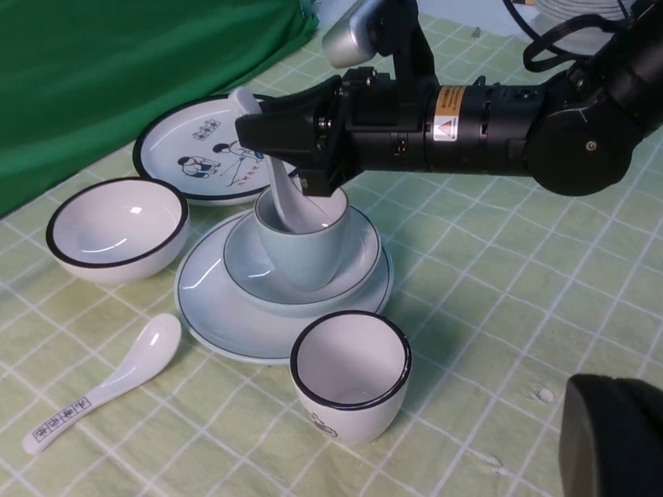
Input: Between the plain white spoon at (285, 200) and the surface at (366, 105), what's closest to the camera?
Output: The surface at (366, 105).
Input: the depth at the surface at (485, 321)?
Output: 50.0 cm.
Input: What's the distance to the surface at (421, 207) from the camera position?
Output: 60.6 cm.
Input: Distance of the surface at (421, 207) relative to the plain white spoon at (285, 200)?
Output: 17.3 cm.
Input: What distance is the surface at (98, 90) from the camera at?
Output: 66.6 cm.
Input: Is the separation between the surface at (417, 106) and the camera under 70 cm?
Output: Yes.
